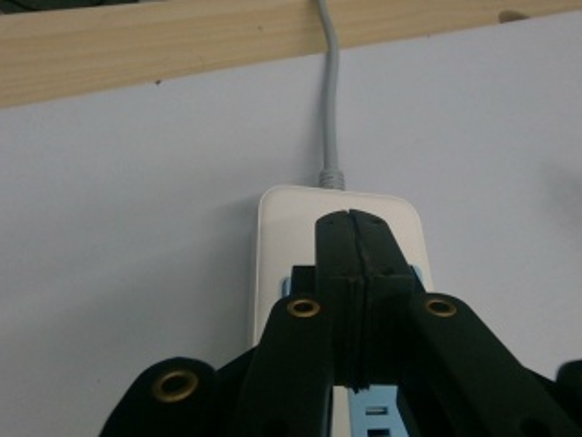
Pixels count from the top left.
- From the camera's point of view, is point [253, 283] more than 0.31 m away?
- no
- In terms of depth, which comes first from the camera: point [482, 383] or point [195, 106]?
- point [482, 383]
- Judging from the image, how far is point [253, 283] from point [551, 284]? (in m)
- 0.16 m
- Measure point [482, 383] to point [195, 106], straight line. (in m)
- 0.19 m
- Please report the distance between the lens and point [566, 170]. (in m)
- 0.24 m
